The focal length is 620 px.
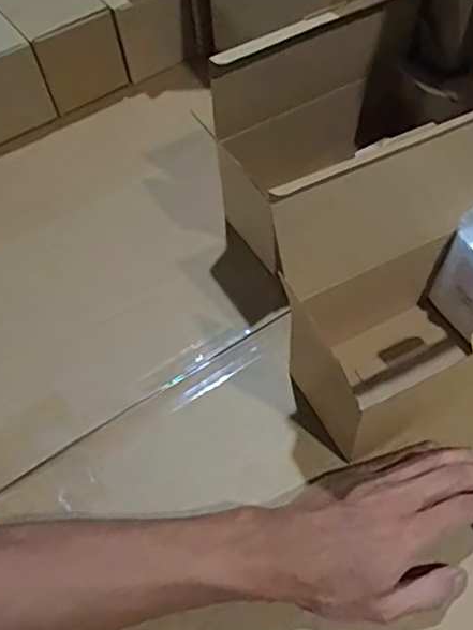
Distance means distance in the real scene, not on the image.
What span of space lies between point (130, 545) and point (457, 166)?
326 millimetres

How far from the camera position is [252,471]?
0.467 meters

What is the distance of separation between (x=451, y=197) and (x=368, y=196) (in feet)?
0.227

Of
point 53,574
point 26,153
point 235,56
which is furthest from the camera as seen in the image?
point 26,153

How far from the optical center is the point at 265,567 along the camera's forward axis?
388 millimetres

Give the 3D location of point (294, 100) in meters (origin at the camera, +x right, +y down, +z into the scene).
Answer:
(0.051, -0.189, 0.527)

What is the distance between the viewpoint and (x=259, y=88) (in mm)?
495

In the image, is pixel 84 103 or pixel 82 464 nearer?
pixel 82 464

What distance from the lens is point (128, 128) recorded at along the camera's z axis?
66.7cm

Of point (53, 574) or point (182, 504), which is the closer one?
point (53, 574)

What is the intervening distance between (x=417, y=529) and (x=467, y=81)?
39.8cm

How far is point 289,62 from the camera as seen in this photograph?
48.8cm

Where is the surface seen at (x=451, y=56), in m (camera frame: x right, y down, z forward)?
(0.202, -0.244, 0.554)

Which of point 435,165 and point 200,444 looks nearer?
point 435,165

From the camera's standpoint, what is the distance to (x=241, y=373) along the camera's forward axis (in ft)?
1.665

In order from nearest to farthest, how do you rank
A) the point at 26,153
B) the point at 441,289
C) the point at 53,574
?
the point at 53,574
the point at 441,289
the point at 26,153

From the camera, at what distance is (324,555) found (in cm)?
38.9

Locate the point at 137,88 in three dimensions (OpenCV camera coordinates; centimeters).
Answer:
(-11.5, -26.5, 71.3)

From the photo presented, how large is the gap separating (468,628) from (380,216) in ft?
0.893

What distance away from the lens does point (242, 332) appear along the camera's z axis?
530 millimetres

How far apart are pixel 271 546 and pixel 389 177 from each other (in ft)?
0.813

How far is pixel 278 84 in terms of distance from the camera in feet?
1.647

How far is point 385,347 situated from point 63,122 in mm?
434
